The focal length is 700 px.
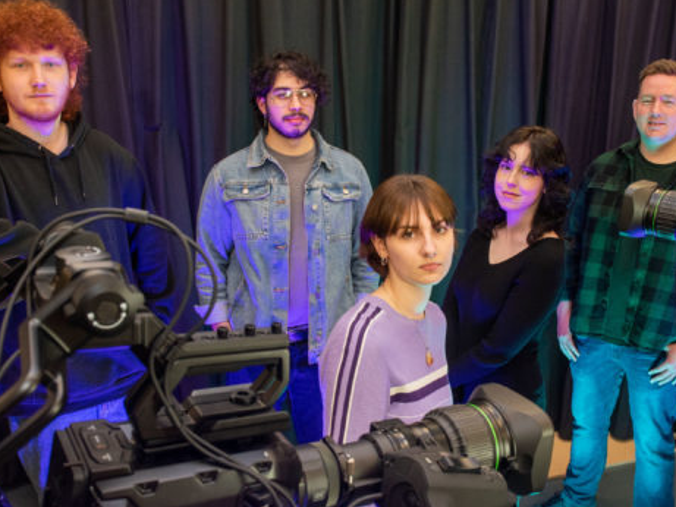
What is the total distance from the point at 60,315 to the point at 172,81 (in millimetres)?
2341

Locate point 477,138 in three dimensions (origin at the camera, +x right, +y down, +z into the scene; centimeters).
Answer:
(66, -54, 332)

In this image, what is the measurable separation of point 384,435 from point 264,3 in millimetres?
2291

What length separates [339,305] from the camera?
2.46 m

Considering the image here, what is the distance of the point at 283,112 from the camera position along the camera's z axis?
2349 millimetres

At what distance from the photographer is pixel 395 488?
3.05 feet

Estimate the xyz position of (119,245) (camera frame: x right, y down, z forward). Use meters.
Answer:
(-0.65, -0.02, 2.12)

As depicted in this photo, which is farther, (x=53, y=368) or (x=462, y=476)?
(x=462, y=476)

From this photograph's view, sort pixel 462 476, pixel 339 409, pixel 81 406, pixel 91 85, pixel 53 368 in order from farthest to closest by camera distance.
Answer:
1. pixel 91 85
2. pixel 81 406
3. pixel 339 409
4. pixel 462 476
5. pixel 53 368

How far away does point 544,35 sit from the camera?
3277mm

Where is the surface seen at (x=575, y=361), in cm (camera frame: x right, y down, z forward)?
(90, 41, 261)

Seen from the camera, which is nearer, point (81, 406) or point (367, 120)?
point (81, 406)

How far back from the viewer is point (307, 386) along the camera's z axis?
244 cm

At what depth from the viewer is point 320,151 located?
97.0 inches

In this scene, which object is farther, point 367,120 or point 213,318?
point 367,120

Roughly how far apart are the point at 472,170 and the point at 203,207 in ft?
4.56

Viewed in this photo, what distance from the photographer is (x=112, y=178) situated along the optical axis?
2.15 m

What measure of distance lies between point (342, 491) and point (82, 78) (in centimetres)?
179

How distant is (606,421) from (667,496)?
33 centimetres

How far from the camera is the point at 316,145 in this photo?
2.49 m

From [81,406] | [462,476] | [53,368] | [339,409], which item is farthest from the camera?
[81,406]

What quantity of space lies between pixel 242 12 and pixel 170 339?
235 cm

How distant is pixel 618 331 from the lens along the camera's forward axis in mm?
2452
